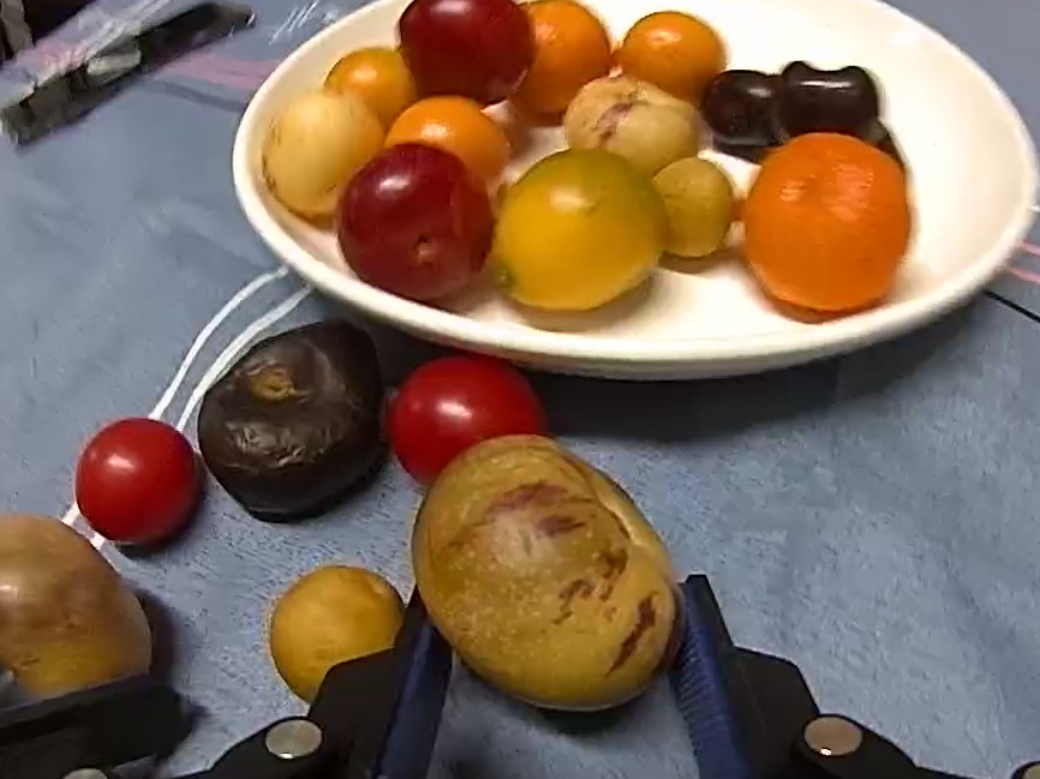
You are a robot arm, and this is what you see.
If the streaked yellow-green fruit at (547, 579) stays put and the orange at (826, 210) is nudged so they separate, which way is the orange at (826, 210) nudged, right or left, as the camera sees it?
right
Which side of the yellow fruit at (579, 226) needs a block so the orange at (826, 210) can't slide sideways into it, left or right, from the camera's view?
right
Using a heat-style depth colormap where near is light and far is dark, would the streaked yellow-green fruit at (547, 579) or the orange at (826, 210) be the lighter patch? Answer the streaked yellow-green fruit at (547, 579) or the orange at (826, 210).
the streaked yellow-green fruit
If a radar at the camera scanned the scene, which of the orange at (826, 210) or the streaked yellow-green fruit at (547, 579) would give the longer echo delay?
the orange
